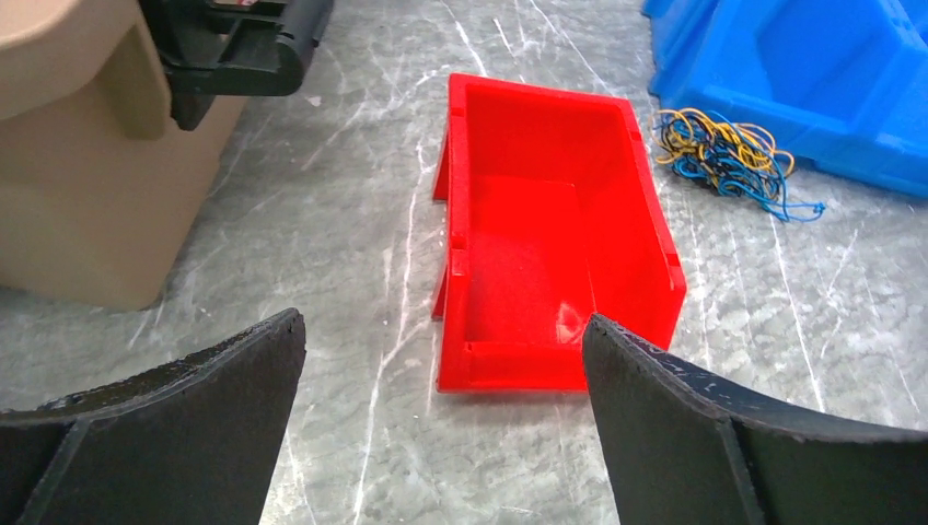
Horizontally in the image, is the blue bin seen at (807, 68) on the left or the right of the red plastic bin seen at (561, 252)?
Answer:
right
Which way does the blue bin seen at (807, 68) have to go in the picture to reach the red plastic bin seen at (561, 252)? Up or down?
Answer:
down
